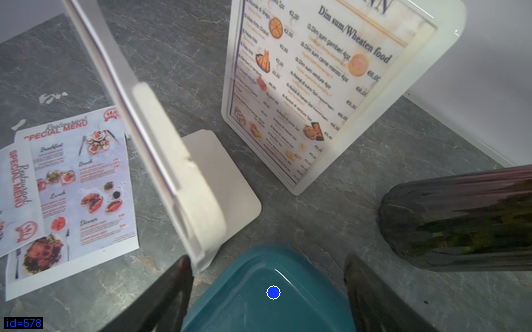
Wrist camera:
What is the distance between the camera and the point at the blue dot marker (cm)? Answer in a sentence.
The point at the blue dot marker sits about 22.1 centimeters away.
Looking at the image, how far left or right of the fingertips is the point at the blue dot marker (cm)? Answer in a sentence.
My estimate is 0.6 centimeters to the right.
